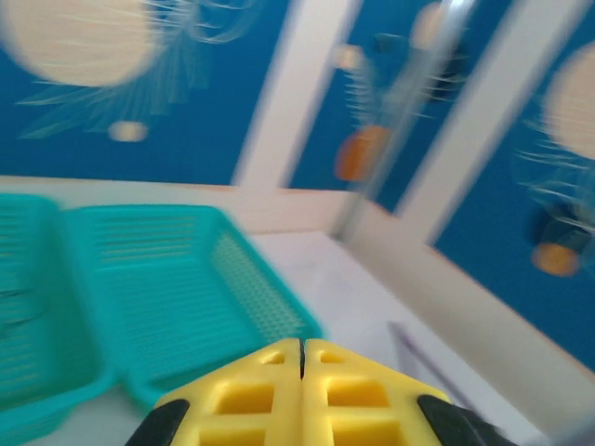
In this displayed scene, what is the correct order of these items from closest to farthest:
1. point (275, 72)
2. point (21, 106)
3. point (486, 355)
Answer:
1. point (21, 106)
2. point (275, 72)
3. point (486, 355)

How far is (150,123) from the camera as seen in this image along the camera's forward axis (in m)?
0.583

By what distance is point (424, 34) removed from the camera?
2.748 feet

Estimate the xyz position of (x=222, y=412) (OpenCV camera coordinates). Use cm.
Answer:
(-1.3, 3.4, 6.4)

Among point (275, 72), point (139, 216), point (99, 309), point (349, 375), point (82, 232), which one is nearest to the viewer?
point (349, 375)

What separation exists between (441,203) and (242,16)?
585 mm

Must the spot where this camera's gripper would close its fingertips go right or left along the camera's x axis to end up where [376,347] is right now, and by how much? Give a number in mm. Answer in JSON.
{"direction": "right", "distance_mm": 146}

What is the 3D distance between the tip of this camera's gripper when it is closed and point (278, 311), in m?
0.478

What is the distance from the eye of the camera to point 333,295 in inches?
30.78

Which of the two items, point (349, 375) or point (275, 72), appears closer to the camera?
point (349, 375)

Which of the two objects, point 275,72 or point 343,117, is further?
point 343,117

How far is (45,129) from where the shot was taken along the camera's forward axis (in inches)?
19.70

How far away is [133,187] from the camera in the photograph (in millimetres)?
628

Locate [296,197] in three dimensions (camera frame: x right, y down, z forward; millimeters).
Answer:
(-5, -61, 895)

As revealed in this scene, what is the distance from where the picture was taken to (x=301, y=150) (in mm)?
815

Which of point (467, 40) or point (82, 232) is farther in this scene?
point (467, 40)

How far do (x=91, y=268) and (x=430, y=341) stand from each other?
0.655 meters

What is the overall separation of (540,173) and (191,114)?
0.668 meters

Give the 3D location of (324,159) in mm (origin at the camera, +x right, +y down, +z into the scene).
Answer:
(64, -151, 878)

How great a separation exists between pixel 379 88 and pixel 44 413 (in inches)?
32.76

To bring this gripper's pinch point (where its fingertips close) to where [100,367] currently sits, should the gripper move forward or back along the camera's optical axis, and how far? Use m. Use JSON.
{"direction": "forward", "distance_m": 0.258}

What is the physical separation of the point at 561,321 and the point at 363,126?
1.910 ft

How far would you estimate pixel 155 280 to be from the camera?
24.30 inches

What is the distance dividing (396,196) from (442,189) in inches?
4.85

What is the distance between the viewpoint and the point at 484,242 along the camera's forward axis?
0.791m

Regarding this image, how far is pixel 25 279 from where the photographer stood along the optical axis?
51.6 centimetres

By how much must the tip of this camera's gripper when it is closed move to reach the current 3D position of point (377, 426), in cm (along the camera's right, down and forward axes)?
(1.2, -0.1, -3.4)
